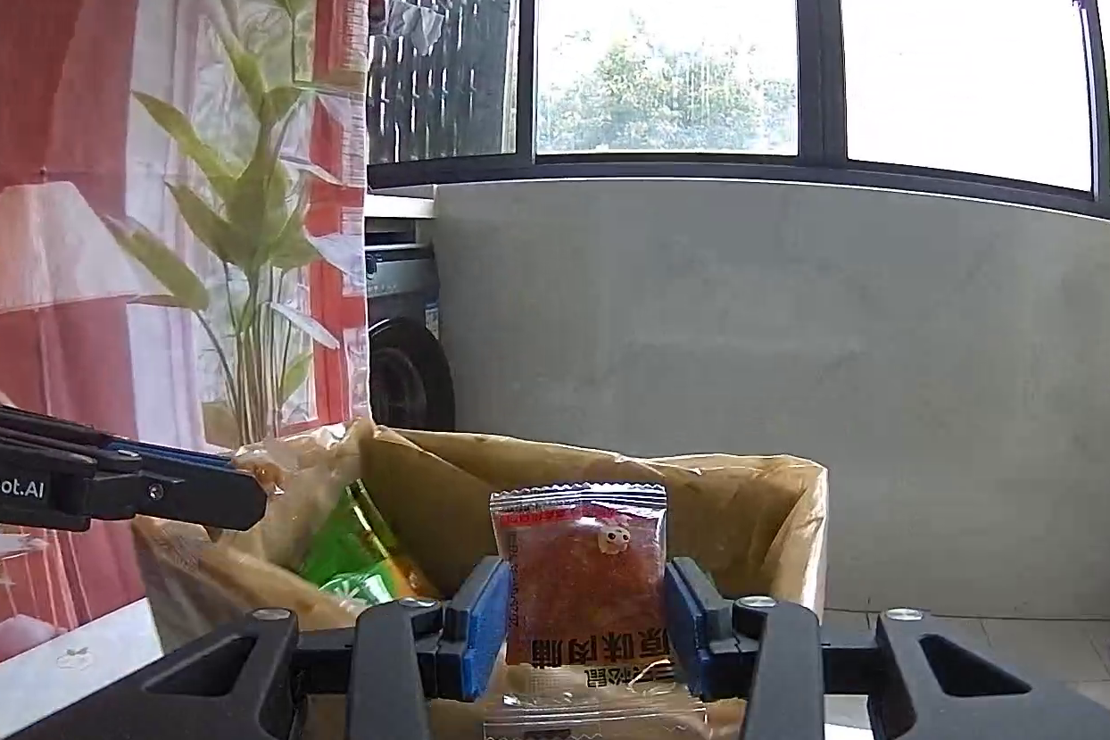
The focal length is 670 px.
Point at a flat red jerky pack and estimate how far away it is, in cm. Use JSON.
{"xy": [584, 571], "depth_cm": 14.5}
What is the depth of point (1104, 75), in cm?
111.8
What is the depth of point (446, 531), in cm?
40.8
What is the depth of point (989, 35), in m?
1.215
